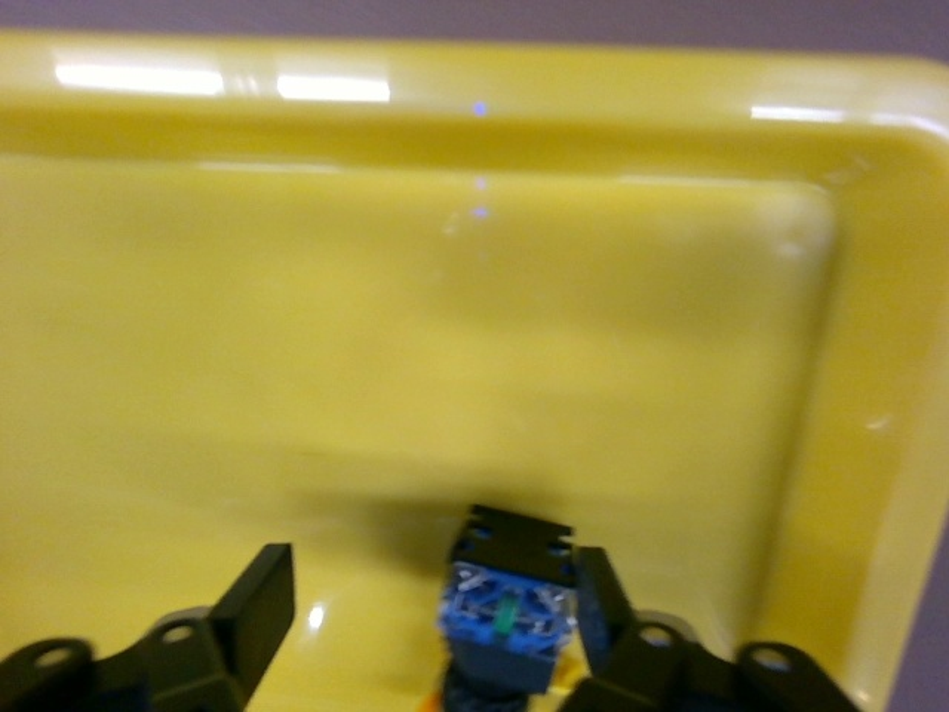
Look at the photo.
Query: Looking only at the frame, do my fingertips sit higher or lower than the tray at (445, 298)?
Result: Lower
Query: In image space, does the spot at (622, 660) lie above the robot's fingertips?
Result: No
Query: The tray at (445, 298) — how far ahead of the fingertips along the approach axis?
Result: 0.5 centimeters
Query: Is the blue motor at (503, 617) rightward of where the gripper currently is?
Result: Yes
